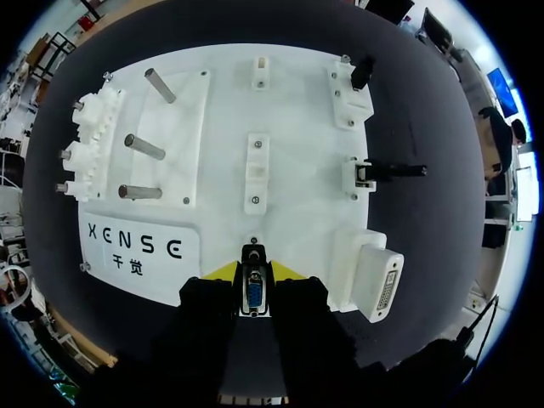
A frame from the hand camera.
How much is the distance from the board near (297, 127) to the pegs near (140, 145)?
Around 11.3 centimetres
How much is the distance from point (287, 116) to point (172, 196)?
Around 10.8 centimetres
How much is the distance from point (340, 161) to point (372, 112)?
Around 5.3 centimetres
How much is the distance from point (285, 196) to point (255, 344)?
Around 14.9 centimetres
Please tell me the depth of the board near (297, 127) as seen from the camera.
Around 13.1 centimetres
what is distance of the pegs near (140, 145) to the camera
Around 8.8 centimetres
